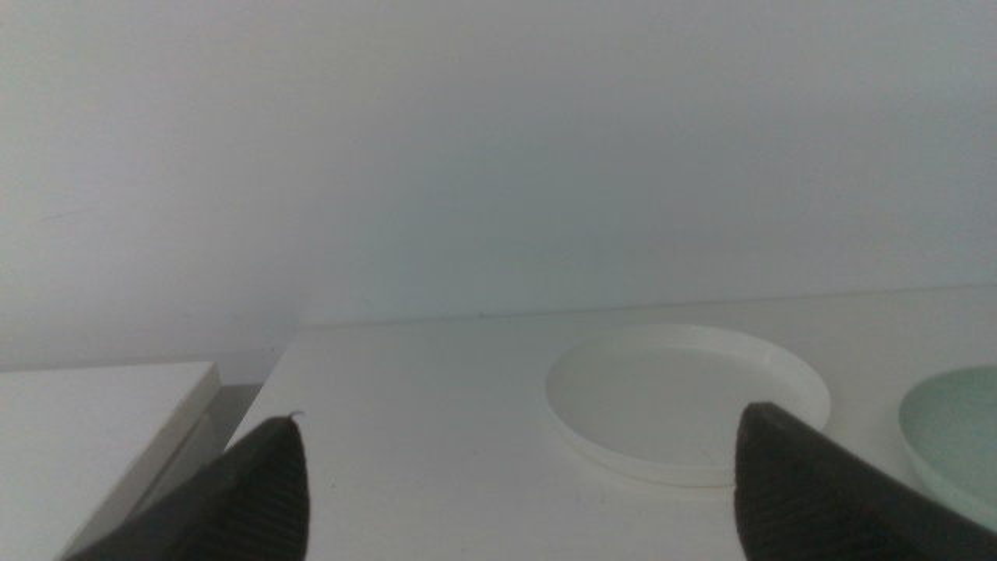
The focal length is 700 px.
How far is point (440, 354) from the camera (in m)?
0.585
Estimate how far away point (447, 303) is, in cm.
65.2
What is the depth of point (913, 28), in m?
0.562
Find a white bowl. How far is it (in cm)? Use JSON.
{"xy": [684, 401], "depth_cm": 48.6}
